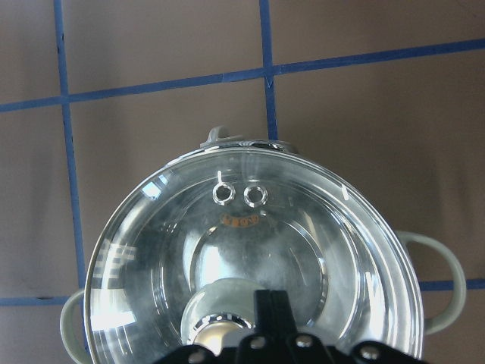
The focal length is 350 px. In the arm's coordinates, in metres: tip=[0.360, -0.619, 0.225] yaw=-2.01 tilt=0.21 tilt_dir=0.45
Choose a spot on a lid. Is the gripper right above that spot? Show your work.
Lid: pixel (228, 223)
Where the gripper would land: (286, 255)
Offset right in the picture ≈ -0.047 m
Offset up in the picture ≈ 0.030 m
Picture right, in the arm's axes = (cos(yaw), sin(yaw)) = (cos(-2.01), sin(-2.01)) = (-0.425, -0.905)
Picture up, in the arm's axes = (-sin(yaw), cos(yaw)) = (0.905, -0.425)
Move = offset right · picture right + offset up · picture up = -0.047 · (-0.425, -0.905) + 0.030 · (0.905, -0.425) = (0.047, 0.030) m
Target = tip + move = (0.360, -0.619) + (0.047, 0.030) = (0.407, -0.589) m
Distance to move = √(0.047² + 0.030²) = 0.056 m
Lined up (within 0.02 m)? 0.056 ≥ 0.02, so no
